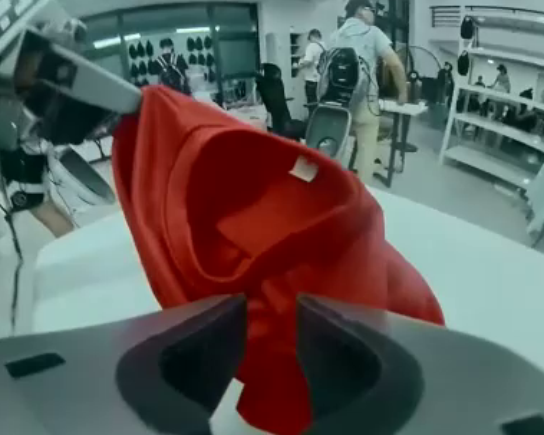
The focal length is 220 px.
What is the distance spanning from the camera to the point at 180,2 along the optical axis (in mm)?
2572

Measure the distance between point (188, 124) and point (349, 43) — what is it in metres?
1.558

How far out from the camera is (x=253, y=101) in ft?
14.052

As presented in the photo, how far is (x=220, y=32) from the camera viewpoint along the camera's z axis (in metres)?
3.224

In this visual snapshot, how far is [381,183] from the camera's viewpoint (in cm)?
198.3

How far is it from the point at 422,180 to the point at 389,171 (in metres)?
0.524

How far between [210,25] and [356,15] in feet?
11.468

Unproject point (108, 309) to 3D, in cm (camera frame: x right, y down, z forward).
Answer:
(-20.4, 12.1, 22.9)

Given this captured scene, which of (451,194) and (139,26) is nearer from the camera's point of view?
(451,194)

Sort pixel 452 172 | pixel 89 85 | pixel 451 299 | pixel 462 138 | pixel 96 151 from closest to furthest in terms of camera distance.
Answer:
pixel 89 85 → pixel 451 299 → pixel 452 172 → pixel 462 138 → pixel 96 151

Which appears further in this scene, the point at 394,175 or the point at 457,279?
the point at 394,175

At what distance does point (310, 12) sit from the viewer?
3398 mm

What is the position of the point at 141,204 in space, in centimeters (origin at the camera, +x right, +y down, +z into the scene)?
(-10.3, -0.8, 15.7)

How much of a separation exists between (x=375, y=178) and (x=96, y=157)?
14.167 feet

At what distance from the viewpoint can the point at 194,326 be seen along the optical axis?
79 mm

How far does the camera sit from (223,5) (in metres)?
2.943

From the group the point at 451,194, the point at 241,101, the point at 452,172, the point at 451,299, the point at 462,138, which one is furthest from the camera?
the point at 241,101

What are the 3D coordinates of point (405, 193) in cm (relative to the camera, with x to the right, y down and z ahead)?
(125.6, -20.6, 184.6)

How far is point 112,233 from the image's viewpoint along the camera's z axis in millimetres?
350

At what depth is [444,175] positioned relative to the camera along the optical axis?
2.063 meters

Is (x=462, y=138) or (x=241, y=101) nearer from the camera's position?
(x=462, y=138)

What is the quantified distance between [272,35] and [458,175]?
148.71 inches

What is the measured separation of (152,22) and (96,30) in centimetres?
100.9
